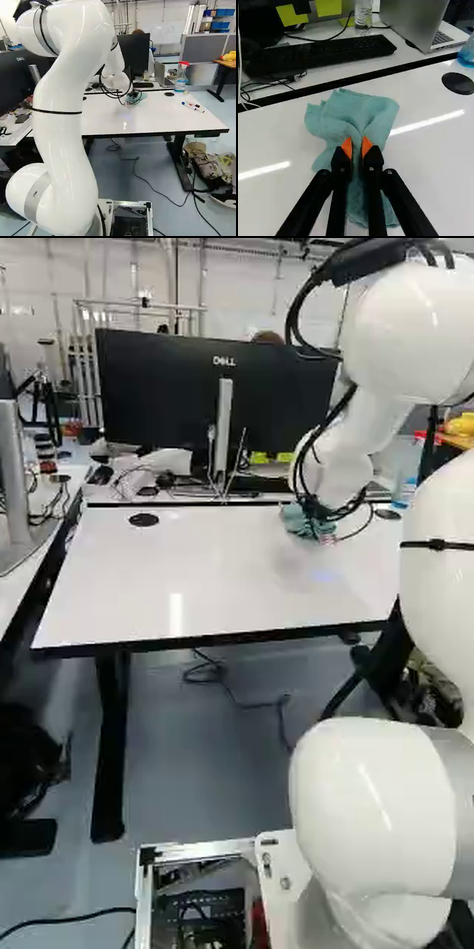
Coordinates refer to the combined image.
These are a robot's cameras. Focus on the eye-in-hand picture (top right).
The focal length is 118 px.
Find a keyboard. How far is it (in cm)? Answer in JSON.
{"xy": [323, 53], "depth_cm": 34.8}
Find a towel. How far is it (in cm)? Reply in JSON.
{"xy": [347, 110], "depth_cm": 19.1}
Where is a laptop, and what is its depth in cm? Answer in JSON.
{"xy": [416, 22], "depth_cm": 35.9}
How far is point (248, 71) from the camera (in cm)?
31.3
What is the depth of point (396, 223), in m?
0.15
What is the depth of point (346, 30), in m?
0.48
